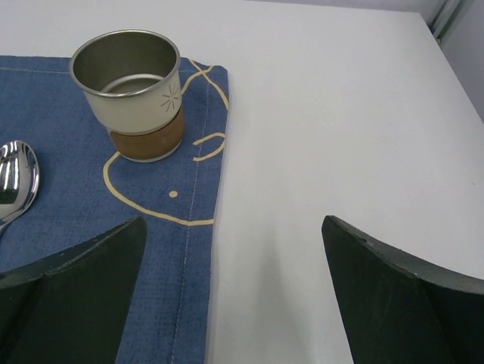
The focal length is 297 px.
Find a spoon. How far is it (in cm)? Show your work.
Location: (16, 178)
Edges: (20, 141), (20, 216)
Size in pixels = 216 − 141 = 75 px
Actual size ≈ 6.1 cm
Depth = focal length × actual size / size in pixels = 297 × 6.1 / 75 = 24.2 cm
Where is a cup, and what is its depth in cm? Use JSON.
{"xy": [132, 84], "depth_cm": 25.7}
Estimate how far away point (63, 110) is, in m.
0.292
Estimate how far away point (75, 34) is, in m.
0.367
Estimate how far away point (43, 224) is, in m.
0.224
